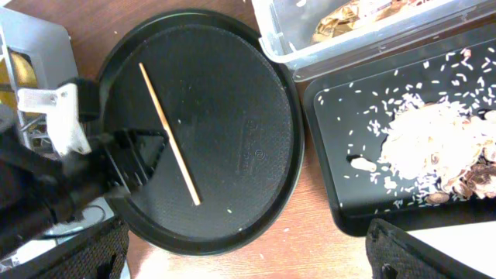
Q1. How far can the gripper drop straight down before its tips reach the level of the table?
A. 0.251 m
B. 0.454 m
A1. A

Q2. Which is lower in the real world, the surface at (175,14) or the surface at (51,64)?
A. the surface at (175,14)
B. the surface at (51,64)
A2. A

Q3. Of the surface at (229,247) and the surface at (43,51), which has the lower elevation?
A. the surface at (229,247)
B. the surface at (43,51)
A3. A

